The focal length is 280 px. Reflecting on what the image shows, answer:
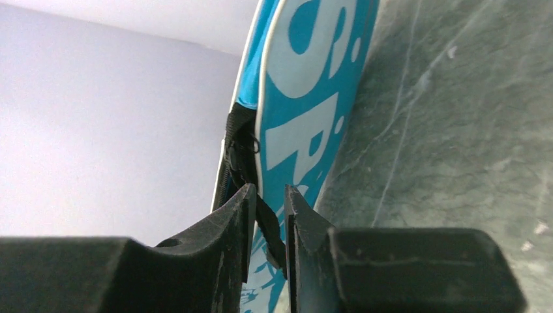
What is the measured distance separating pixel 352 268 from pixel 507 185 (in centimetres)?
21.5

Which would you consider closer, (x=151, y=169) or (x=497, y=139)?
(x=497, y=139)

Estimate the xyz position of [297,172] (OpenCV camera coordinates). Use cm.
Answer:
(1.3, 1.4, 23.7)

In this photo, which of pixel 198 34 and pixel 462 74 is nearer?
pixel 462 74

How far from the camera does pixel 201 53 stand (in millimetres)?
926

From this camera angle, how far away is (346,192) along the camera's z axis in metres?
0.361

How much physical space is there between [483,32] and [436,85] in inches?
2.00

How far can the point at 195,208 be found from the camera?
911 mm

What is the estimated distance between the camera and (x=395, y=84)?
0.976ft

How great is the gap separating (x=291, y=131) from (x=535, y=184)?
0.159 metres

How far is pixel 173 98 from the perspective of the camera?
89.0 centimetres

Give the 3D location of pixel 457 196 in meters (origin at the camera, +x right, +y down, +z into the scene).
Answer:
(0.140, 0.033, 0.223)

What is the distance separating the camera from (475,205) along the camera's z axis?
20.9 centimetres

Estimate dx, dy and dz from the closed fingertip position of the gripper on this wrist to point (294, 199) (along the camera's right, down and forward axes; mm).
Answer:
(11, 0, -33)

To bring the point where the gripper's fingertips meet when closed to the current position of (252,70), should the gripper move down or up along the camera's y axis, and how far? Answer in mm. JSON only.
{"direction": "up", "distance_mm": 68}

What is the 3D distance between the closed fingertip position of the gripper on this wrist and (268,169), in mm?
42

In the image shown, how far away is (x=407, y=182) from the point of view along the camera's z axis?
27.1 cm

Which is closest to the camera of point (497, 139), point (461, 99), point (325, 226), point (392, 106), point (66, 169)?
point (325, 226)

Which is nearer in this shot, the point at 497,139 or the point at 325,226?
the point at 325,226

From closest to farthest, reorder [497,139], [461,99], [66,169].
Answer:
1. [497,139]
2. [461,99]
3. [66,169]

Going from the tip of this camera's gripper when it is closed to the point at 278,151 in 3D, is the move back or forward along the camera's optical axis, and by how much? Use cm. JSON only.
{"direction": "forward", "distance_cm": 4.8}

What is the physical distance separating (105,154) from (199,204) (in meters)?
0.309

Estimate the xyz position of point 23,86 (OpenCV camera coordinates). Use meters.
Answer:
(-0.688, -0.184, 0.747)

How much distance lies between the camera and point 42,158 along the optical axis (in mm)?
760

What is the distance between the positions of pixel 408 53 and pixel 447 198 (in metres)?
0.149

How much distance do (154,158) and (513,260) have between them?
875 mm

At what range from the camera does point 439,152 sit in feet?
0.792
